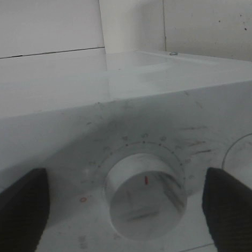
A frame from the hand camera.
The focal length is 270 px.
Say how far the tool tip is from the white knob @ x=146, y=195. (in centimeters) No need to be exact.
About 1 centimeter

